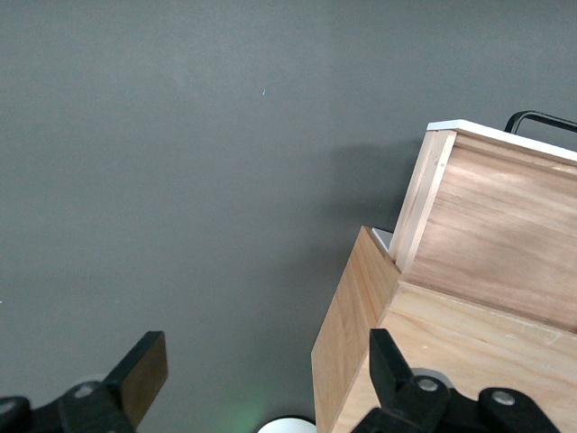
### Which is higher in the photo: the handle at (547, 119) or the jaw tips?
The handle at (547, 119)

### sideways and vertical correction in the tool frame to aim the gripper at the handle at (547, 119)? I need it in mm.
Right by 294mm, up by 154mm

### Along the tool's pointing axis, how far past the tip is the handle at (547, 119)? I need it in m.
0.235m

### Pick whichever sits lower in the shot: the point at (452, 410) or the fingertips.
The point at (452, 410)

